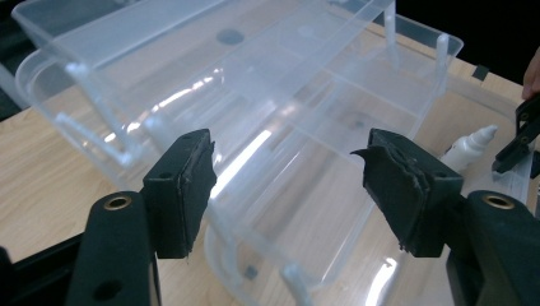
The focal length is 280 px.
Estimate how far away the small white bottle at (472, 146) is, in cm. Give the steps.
Actual size ≈ 2.9 cm
Edge pixels: (462, 137), (481, 155)
Size in pixels = √((481 − 462)² + (155 − 137)²) = 26 px
Depth = focal length × actual size / size in pixels = 280 × 2.9 / 26 = 31.2 cm
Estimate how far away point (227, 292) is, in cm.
26.0
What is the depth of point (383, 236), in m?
0.303
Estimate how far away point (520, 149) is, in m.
0.252
